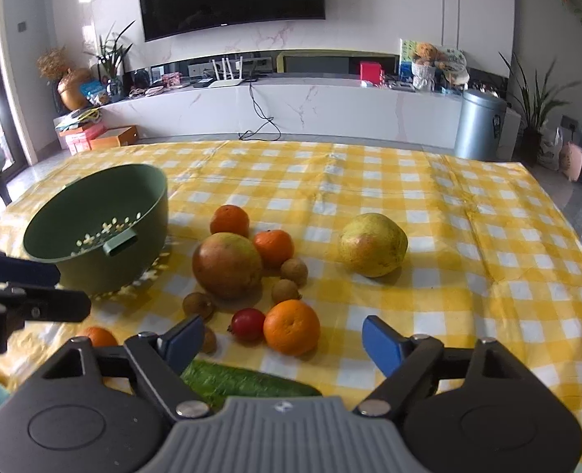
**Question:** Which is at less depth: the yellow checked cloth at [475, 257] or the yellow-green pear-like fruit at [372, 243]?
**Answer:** The yellow-green pear-like fruit is nearer the lens.

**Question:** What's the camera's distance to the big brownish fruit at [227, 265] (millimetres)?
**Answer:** Approximately 268 mm.

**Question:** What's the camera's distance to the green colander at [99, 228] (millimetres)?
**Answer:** About 391 mm from the camera.

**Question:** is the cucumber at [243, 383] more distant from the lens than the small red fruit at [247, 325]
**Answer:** no

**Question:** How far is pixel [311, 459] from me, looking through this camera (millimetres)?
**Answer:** Roughly 41 mm.

